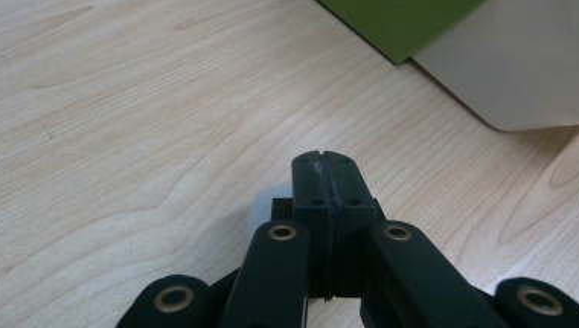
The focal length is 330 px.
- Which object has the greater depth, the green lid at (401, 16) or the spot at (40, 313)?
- The green lid at (401, 16)
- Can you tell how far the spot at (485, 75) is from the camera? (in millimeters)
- 177mm
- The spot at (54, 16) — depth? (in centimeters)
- 22.3cm
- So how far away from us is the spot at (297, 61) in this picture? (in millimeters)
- 213mm
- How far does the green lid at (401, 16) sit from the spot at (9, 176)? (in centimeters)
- 22.5cm
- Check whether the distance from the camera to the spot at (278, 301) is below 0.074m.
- Yes
